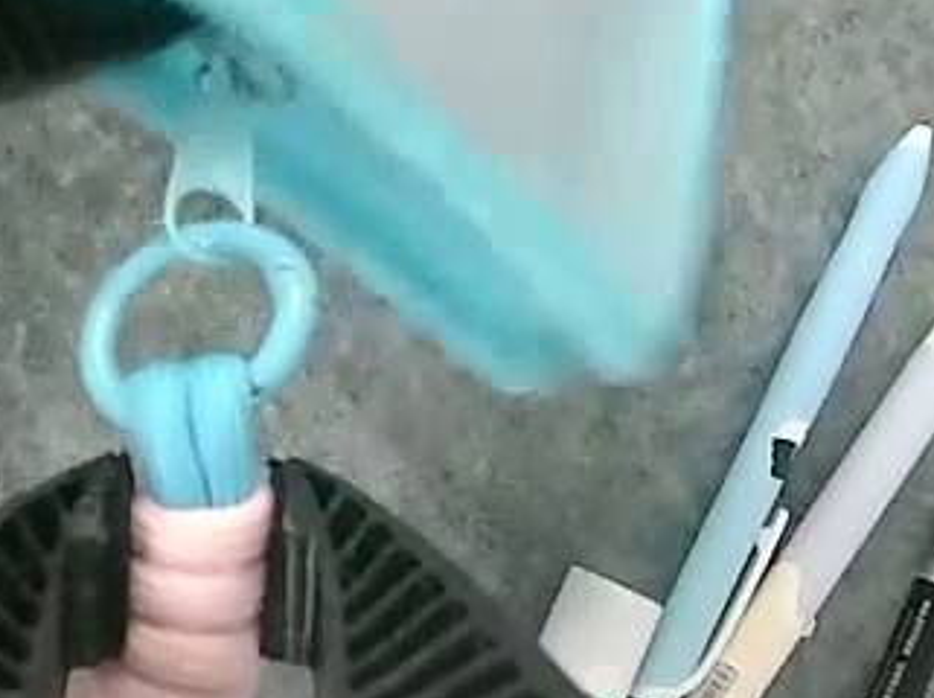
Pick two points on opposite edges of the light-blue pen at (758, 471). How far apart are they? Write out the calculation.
Actual size ≈ 13.0 cm
Opposite edges: (657, 687), (921, 126)
Apparent size = √((921 − 657)² + (687 − 126)²) = 620 px
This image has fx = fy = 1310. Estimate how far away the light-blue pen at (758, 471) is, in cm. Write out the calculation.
Depth = focal length × actual size / apparent size = 1310 × 13.0 / 620 = 27.5 cm
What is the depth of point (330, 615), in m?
0.113
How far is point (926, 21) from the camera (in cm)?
28.5
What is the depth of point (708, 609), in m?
0.270
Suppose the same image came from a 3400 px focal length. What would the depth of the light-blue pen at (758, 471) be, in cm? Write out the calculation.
Depth = focal length × actual size / apparent size = 3400 × 13.0 / 620 = 71.3 cm
